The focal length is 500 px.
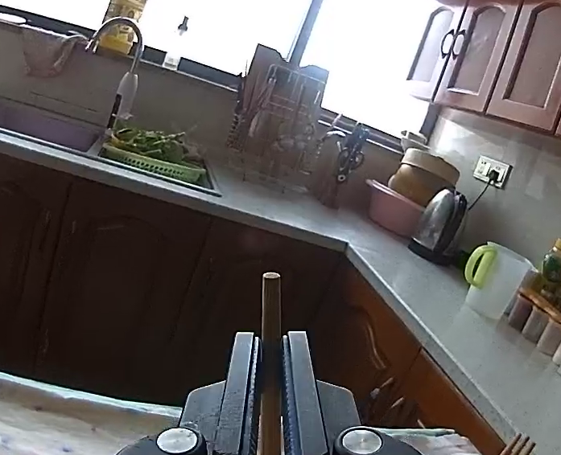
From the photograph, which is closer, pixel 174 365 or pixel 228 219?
pixel 228 219

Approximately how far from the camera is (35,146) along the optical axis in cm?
107.4

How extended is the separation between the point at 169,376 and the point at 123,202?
0.521 m

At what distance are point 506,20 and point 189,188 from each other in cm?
104.1

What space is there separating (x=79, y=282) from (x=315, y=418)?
121.4 centimetres

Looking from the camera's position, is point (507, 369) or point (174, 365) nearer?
point (507, 369)

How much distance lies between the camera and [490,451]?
0.647 meters

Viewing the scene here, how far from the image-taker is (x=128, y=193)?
1.135 meters

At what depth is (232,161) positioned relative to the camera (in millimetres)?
1611

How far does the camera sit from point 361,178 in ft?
5.742

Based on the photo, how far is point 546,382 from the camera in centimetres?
83.4

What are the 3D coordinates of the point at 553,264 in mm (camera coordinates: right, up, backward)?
(731, -102, -1187)

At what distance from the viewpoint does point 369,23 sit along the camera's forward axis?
1.880m

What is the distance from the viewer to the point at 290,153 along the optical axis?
62.37 inches

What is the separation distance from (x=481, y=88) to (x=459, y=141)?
1.812 ft

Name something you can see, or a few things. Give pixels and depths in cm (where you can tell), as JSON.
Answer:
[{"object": "kettle", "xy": [441, 220], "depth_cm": 143.2}, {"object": "white jug", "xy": [499, 284], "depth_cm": 110.2}, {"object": "sink", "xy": [22, 120]}]

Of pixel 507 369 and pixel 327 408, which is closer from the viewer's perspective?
pixel 327 408

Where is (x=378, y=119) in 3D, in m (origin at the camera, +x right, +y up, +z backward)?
(0.409, 0.448, -2.003)
